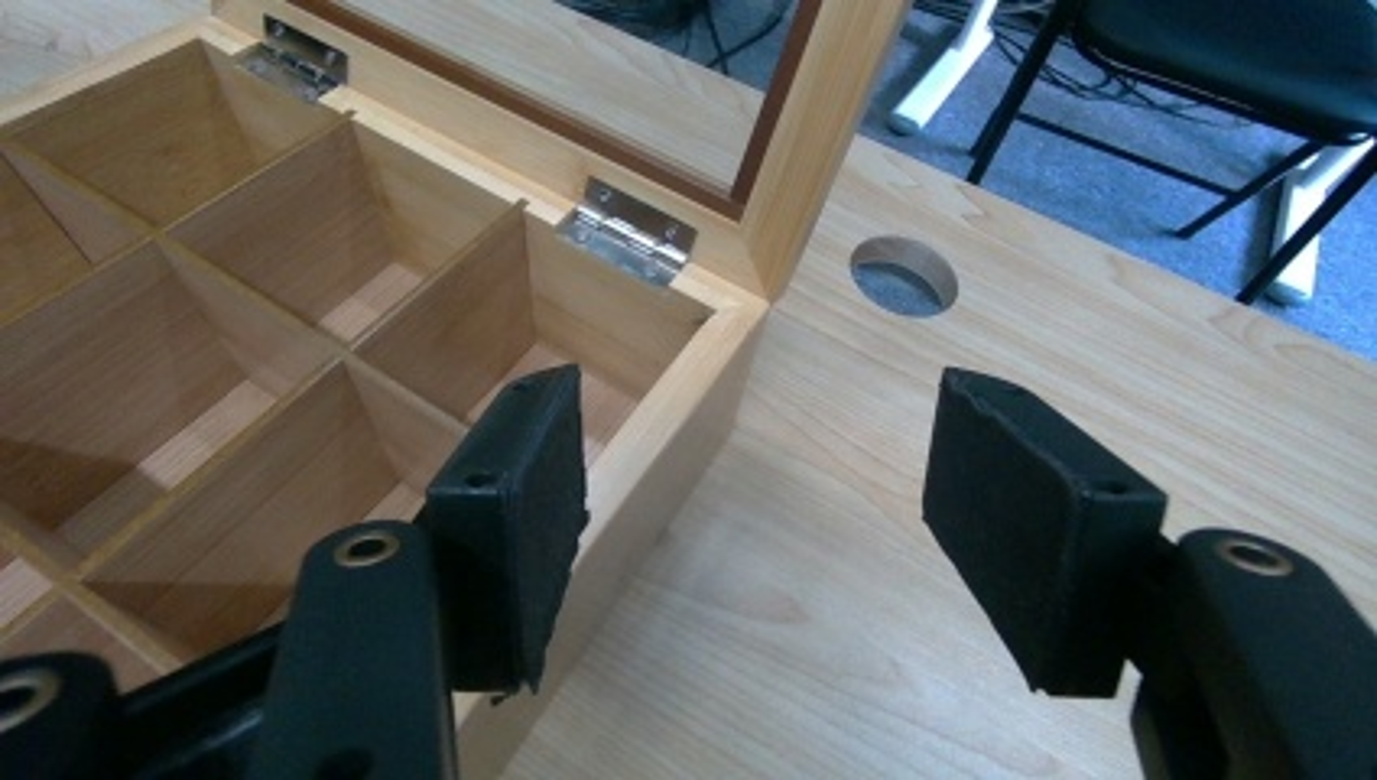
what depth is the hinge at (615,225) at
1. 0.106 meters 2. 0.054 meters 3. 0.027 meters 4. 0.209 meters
4
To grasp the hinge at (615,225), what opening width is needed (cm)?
1.8 centimeters.
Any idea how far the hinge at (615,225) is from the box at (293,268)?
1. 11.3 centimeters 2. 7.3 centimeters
1
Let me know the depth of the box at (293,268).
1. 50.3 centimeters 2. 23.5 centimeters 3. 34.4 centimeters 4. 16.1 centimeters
2
